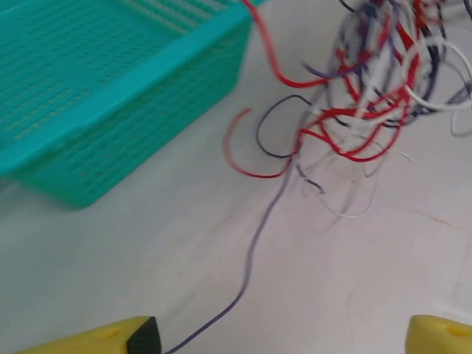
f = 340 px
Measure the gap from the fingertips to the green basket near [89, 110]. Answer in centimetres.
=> 15.7 centimeters
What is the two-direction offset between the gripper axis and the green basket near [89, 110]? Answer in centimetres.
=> 10.1 centimeters to the left, 4.1 centimeters up
